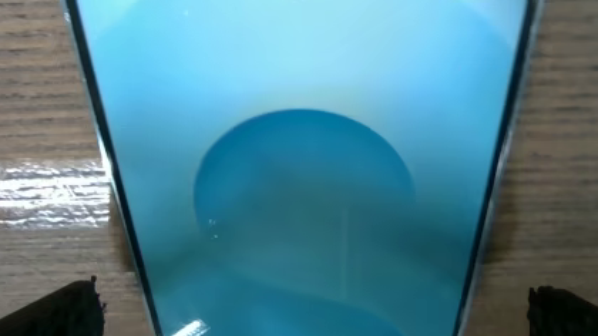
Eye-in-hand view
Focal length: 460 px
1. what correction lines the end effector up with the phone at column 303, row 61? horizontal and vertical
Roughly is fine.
3 millimeters to the left, 51 millimeters up
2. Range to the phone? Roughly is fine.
approximately 75 millimeters
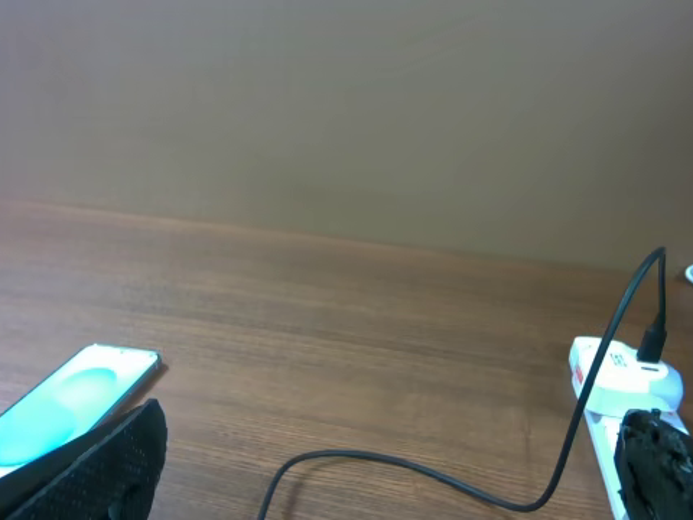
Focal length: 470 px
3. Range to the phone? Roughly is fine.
approximately 338 millimeters
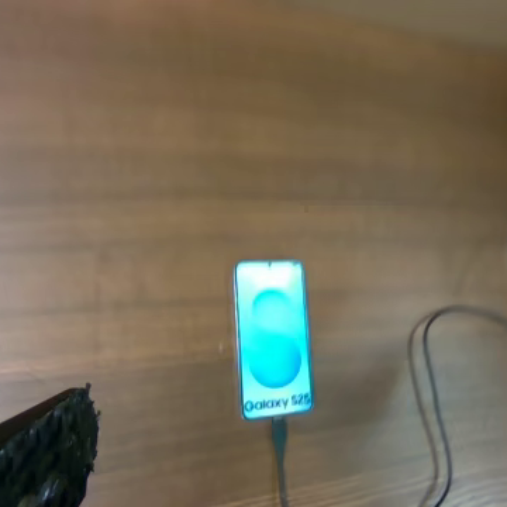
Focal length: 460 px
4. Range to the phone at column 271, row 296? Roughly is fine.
approximately 446 millimeters
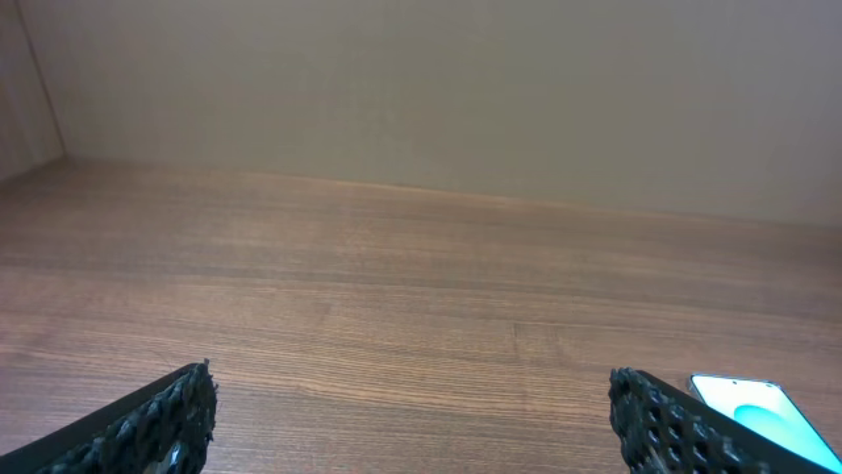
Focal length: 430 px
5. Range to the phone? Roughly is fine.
approximately 316 millimeters
